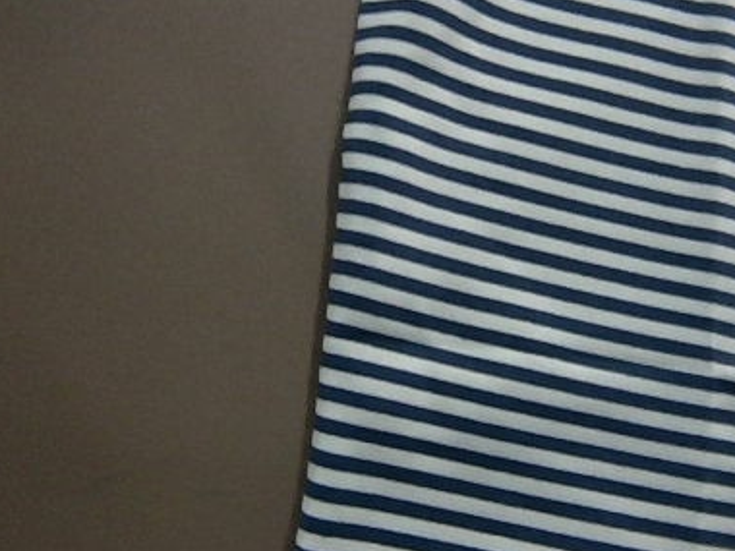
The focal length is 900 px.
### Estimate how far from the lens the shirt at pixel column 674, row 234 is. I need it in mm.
It's about 204 mm away.

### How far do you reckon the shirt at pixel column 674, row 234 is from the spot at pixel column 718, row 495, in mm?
Looks like 58 mm.

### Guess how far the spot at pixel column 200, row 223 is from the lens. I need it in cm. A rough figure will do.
The spot at pixel column 200, row 223 sits about 20 cm away.

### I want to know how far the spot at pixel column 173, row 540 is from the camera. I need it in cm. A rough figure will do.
Around 19 cm.

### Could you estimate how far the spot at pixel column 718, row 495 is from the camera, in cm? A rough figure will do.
Estimated at 20 cm.

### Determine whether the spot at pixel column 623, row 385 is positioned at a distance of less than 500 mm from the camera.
Yes.

